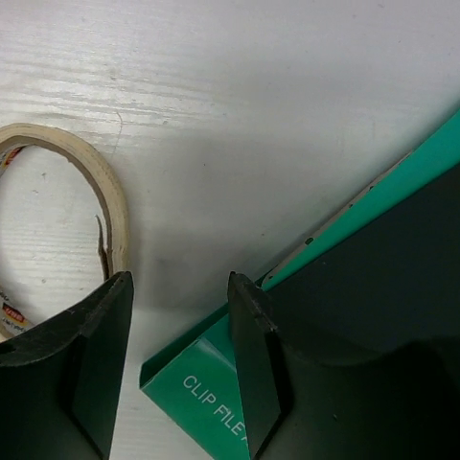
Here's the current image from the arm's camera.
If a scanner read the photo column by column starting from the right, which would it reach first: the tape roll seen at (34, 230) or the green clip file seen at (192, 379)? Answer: the green clip file
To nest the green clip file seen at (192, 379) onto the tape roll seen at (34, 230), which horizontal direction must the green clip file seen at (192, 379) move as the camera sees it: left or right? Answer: left
